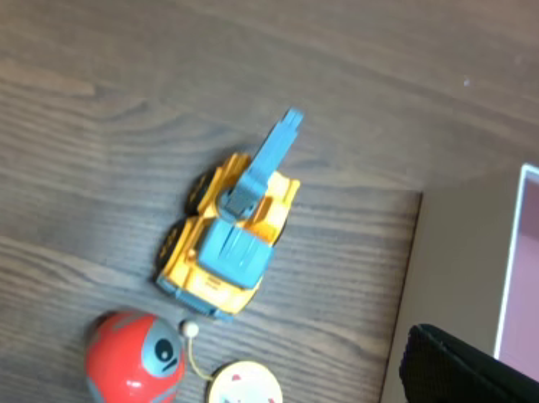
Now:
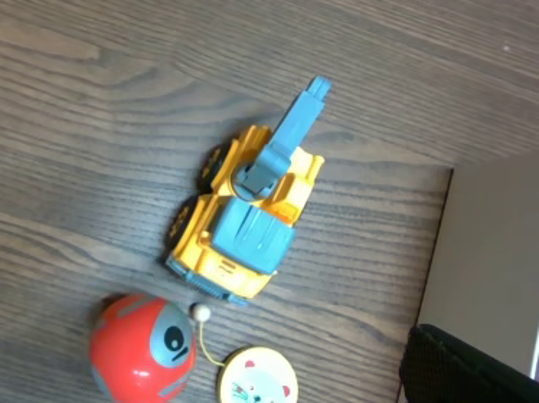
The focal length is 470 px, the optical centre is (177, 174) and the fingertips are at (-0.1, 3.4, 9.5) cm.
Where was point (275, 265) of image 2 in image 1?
[256, 280]
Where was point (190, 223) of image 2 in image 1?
[179, 244]
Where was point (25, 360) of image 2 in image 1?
[23, 376]
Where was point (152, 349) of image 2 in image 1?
[143, 359]
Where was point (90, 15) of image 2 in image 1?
[86, 55]
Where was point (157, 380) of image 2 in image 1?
[149, 390]
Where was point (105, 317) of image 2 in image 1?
[100, 332]
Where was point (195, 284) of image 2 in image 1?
[183, 301]
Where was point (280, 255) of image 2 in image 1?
[261, 271]
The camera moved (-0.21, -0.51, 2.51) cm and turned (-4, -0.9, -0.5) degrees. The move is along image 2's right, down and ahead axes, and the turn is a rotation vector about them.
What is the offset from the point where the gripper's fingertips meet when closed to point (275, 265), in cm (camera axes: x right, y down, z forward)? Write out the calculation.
In image 1: (256, 280)
Lens distortion: small
With the camera's turn undone = (256, 280) rotated by (4, 0.9, 0.5) degrees = (262, 247)
Disparity in y = 247 - 265 = -18 px
Pixels from centre = 247 - 174 = 73 px
Depth = (focal length * move down - pixels from centre * move ahead) / disparity = (470 * (-0.51) - 73 * 2.51) / (-18) = (-239.7 - 183.23) / (-18) = -422.93 / (-18) = 23.5 cm
Right of the camera = (x - centre x) * depth / focal length = (275 - 177) * 23.5 / 470 = 4.9 cm
Down from the camera = (y - centre y) * depth / focal length = (265 - 174) * 23.5 / 470 = 4.5 cm
Offset = (right, down, depth) - fingertips = (4.9, 4.5, 23.5) - (-0.1, 3.4, 9.5) = (5.0, 1.1, 14.0) cm
Is that point where the fingertips would close? no
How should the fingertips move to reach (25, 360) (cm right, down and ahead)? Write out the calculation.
In image 1: (23, 376)
Lens distortion: small
With the camera's turn undone = (23, 376) rotated by (4, 0.9, 0.5) degrees = (34, 336)
Disparity in y = 336 - 360 = -24 px
Pixels from centre = 336 - 174 = 162 px
Depth = (focal length * move down - pixels from centre * move ahead) / disparity = (470 * (-0.51) - 162 * 2.51) / (-24) = (-239.7 - 406.62) / (-24) = -646.32 / (-24) = 26.9 cm
Right of the camera = (x - centre x) * depth / focal length = (25 - 177) * 26.9 / 470 = -8.7 cm
Down from the camera = (y - centre y) * depth / focal length = (360 - 174) * 26.9 / 470 = 10.6 cm
Offset = (right, down, depth) - fingertips = (-8.7, 10.6, 26.9) - (-0.1, 3.4, 9.5) = (-8.6, 7.2, 17.4) cm
Is that point where the fingertips would close? no
